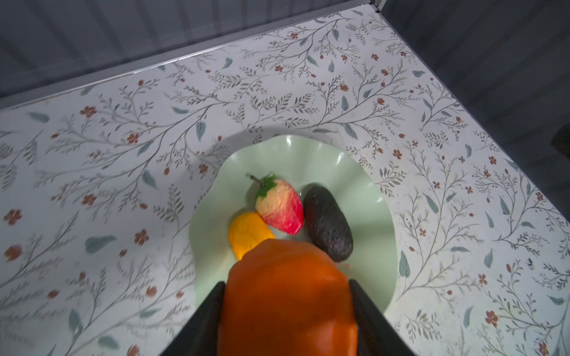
> Could a parallel gripper set to 4 cm close around the strawberry at pixel 279,206? Return a boolean.
false
